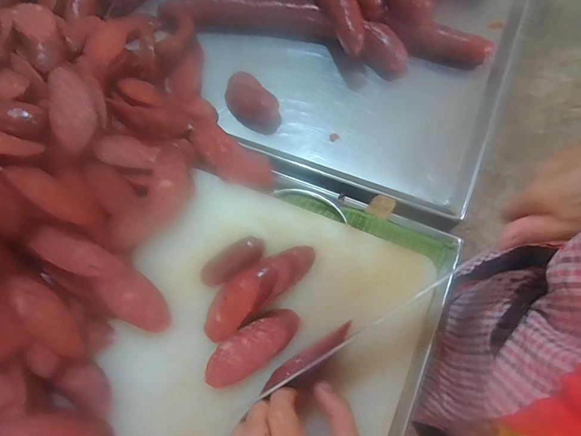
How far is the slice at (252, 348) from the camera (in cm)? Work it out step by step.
Opposite edges: (205, 382), (296, 313)
Actual span ≈ 10.5 cm
Apparent span = sqrt((296 - 205)^2 + (382 - 313)^2) = 114 px
Focal length ≈ 380 px
Depth = focal length * actual span / apparent span = 380 * 10.5 / 114 = 35.0 cm
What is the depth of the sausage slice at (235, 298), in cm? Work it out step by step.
Opposite edges: (204, 331), (275, 269)
Actual span ≈ 8.7 cm
Apparent span = sqrt((275 - 204)^2 + (331 - 269)^2) = 94 px
Depth = focal length * actual span / apparent span = 380 * 8.7 / 94 = 35.2 cm
